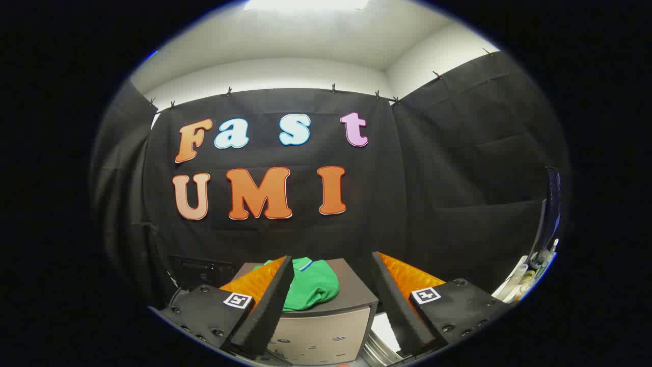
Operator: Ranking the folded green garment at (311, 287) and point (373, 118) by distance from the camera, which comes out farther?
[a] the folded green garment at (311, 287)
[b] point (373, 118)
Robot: b
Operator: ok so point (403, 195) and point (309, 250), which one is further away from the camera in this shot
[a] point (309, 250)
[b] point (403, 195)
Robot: b
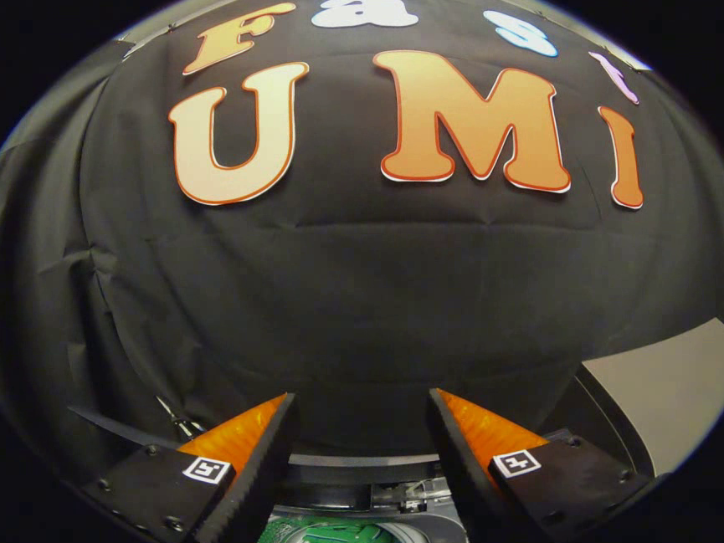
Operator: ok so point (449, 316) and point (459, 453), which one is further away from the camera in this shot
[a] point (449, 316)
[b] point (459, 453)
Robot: a
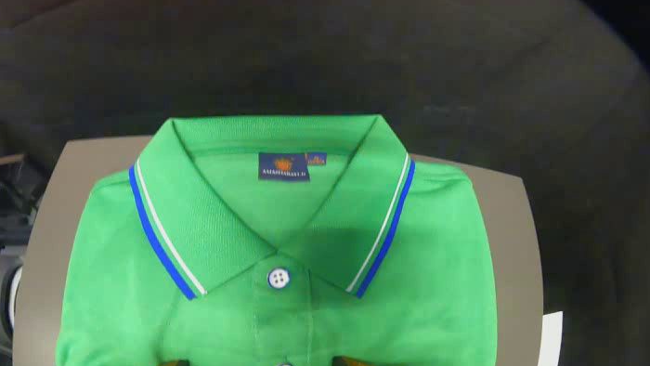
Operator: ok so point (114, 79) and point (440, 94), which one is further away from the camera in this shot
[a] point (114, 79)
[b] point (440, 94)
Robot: b
